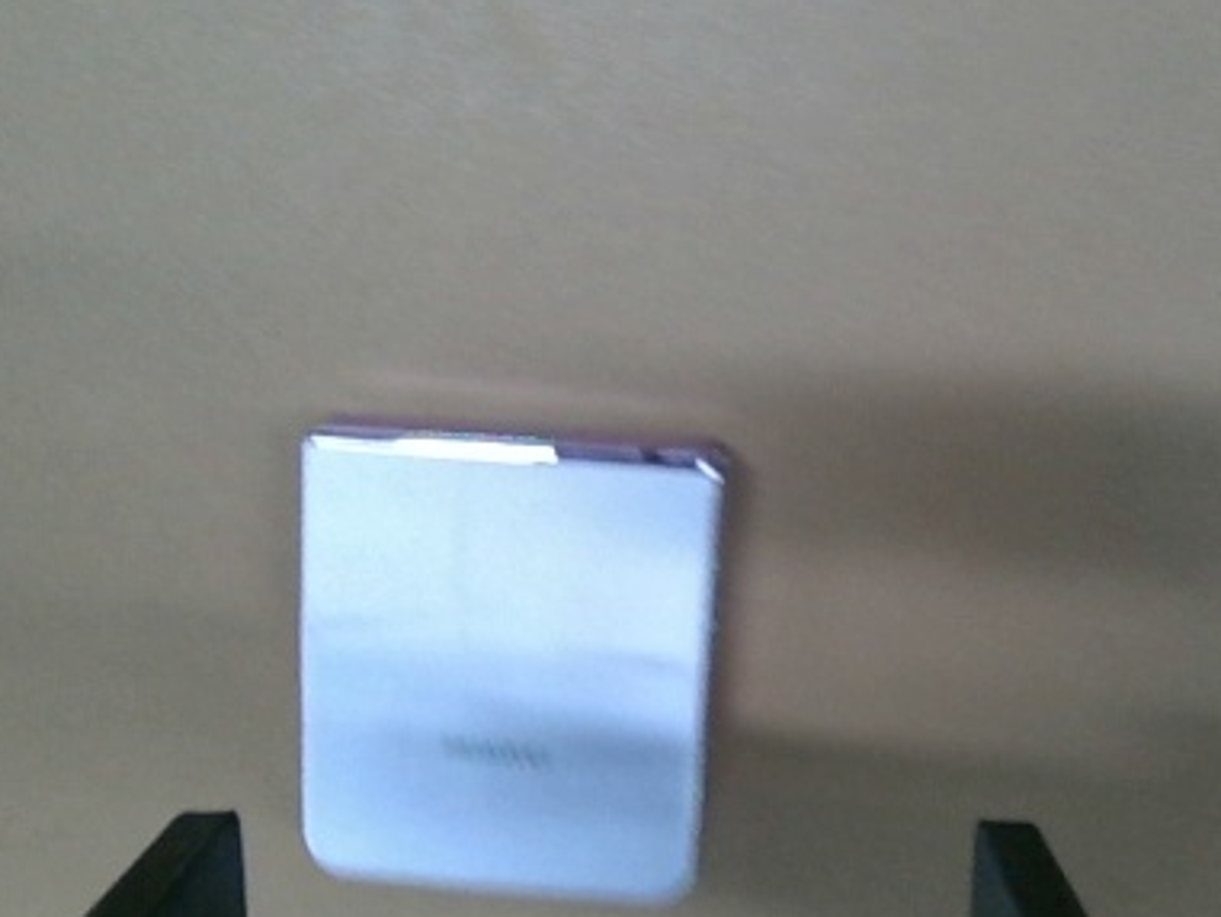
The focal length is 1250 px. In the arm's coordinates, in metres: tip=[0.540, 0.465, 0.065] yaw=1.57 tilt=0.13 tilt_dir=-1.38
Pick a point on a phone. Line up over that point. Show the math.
Phone: at (507, 620)
Spot straight below the gripper: (677, 694)
Gap right in the image ~ -0.030 m
Gap up in the image ~ 0.013 m
Image right, in the arm's axes = (cos(yaw), sin(yaw)) = (cos(1.57), sin(1.57)) = (0.001, 1.000)
Image up, in the arm's axes = (-sin(yaw), cos(yaw)) = (-1.000, 0.001)
Move = gap right * image right + gap up * image up = -0.030 * (0.001, 1.000) + 0.013 * (-1.000, 0.001) = (-0.013, -0.030) m
Goal = tip + move = (0.540, 0.465) + (-0.013, -0.030) = (0.527, 0.435) m
Distance to move = sqrt((-0.013)**2 + (-0.030)**2) = 0.033 m
Lined up before moving (within 0.02 m)? 0.033 >= 0.02, so no
